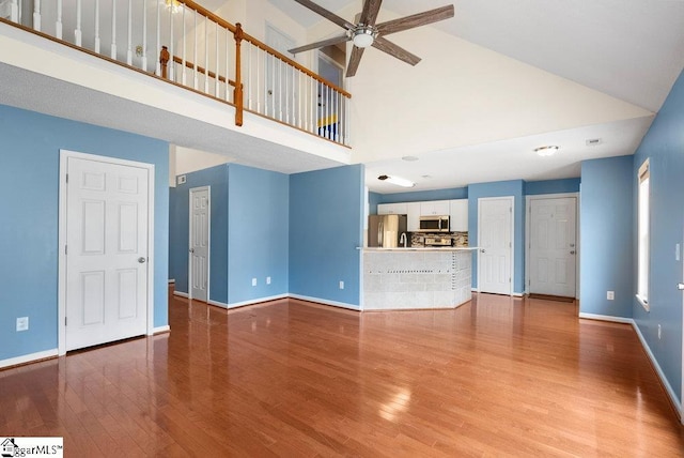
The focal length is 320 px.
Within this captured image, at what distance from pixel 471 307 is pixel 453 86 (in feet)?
11.3

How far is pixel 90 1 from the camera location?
4.79m

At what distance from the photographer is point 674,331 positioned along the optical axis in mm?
2383

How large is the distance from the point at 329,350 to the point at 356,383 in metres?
0.80

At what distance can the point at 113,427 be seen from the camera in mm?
2041

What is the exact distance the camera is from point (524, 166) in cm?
525

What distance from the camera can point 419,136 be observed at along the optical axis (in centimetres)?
447

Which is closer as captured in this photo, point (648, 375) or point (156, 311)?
point (648, 375)

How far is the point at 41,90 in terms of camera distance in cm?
259

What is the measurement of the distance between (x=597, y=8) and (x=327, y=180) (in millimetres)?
4042

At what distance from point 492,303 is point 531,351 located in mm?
2418

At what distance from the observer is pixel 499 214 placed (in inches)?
259

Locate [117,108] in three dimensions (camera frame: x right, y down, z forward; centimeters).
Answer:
(-204, -109, 295)

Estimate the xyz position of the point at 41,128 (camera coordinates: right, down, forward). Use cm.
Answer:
(-289, -96, 312)

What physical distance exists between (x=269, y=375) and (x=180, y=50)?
19.8 feet

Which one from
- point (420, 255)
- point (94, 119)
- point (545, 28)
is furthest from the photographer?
point (420, 255)

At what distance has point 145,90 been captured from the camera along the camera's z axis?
2820mm

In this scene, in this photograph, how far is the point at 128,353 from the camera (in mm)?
3318

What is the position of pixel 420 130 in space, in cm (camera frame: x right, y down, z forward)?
(108, -136, 446)

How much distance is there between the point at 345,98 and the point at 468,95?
1965 millimetres

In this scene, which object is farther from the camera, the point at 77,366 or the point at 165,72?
the point at 165,72

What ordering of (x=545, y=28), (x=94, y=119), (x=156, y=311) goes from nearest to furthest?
(x=545, y=28)
(x=94, y=119)
(x=156, y=311)

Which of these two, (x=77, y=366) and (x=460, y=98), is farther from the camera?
(x=460, y=98)
